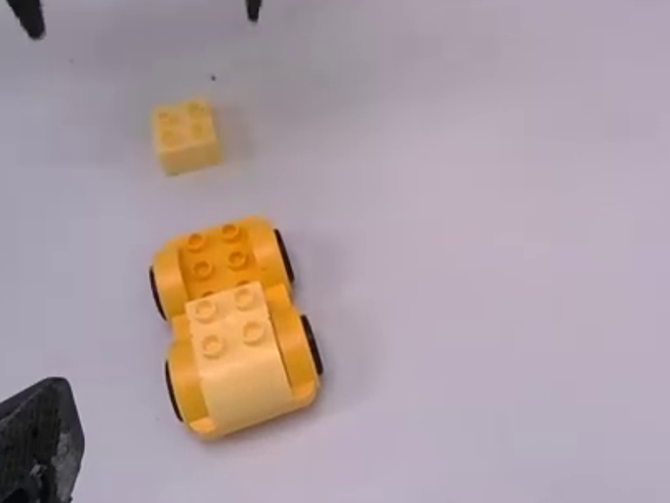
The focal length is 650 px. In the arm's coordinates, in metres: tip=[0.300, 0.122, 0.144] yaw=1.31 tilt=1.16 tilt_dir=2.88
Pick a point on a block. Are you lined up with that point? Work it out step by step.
Block: pixel (183, 128)
Where the gripper would land if it went straight down: below the image
Error right in the image ≈ -0.114 m
Error up in the image ≈ 0.211 m
Image right, in the arm's axes = (cos(yaw), sin(yaw)) = (cos(1.31), sin(1.31)) = (0.258, 0.966)
Image up, in the arm's axes = (-sin(yaw), cos(yaw)) = (-0.966, 0.258)
Move = error right × image right + error up × image up = -0.114 × (0.258, 0.966) + 0.211 × (-0.966, 0.258) = (-0.233, -0.056) m
New position = tip + move = (0.300, 0.122) + (-0.233, -0.056) = (0.067, 0.066) m
Distance to move = √((-0.233)² + (-0.056)²) = 0.240 m
Lined up (within 0.02 m)? 0.240 ≥ 0.02, so no
